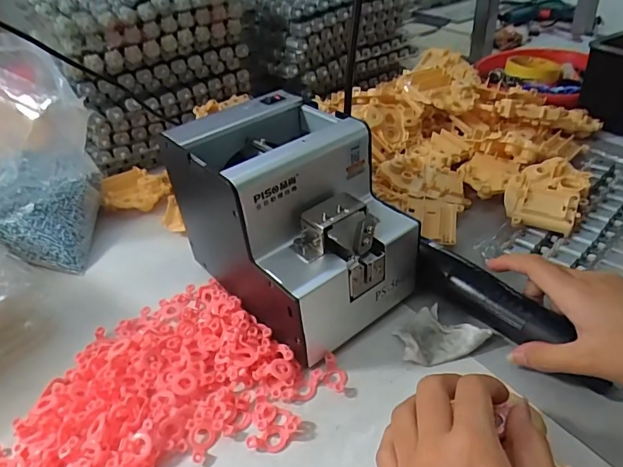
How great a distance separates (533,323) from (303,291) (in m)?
0.173

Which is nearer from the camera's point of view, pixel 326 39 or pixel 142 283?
pixel 142 283

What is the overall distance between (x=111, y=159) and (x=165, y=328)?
304mm

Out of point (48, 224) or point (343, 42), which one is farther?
point (343, 42)

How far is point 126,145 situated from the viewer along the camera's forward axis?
0.611m

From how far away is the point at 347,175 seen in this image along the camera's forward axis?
0.365 m

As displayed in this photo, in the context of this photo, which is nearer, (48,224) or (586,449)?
(586,449)

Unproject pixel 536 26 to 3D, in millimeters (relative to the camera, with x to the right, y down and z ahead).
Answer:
(524, -480, 1070)

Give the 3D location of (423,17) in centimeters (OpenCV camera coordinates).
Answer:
(28.7, -55.2, 119.2)

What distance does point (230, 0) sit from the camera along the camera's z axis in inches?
23.56

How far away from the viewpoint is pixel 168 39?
57.8cm

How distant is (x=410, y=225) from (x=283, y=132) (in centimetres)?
14.1

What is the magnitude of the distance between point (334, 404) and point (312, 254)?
109mm

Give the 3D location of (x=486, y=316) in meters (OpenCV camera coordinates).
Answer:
(0.139, 0.066, 0.360)

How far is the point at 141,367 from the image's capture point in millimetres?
355

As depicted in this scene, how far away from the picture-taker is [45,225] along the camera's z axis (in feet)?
1.560

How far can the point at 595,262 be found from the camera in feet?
1.363

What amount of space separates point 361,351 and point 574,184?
28.7 centimetres

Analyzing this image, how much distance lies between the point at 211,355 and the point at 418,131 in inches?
16.29

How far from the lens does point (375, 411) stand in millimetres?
321

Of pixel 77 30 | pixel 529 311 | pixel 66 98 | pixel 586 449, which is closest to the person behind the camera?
pixel 586 449

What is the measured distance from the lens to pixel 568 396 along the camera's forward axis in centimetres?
31.4

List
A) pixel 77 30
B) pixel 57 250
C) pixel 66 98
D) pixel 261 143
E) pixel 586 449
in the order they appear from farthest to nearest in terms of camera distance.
pixel 77 30, pixel 57 250, pixel 66 98, pixel 261 143, pixel 586 449
